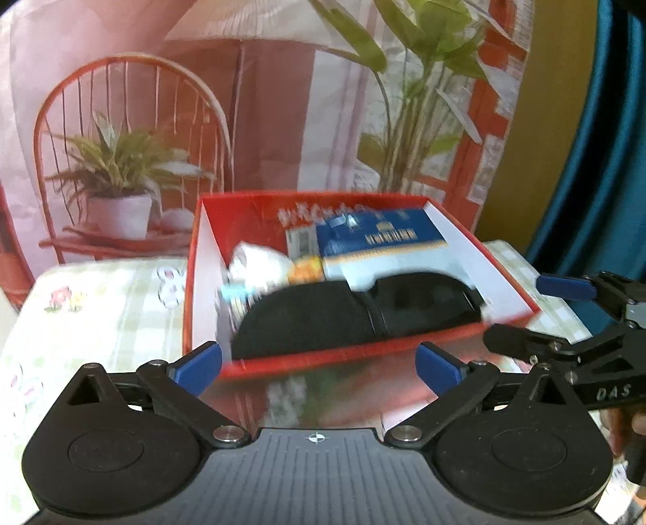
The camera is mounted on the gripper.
Query: Tell me whether point x=166, y=250 is closer to the camera than point x=125, y=408.
Result: no
Query: Tell me whether point x=200, y=244 is closer to the camera than point x=244, y=129.
Result: yes
Query: Tell me whether point x=558, y=151 is closer to the camera than point x=196, y=116.
Result: no
Query: How far is point x=485, y=234 from me, looking through this camera? In cm, please.
Result: 61.8 centimeters
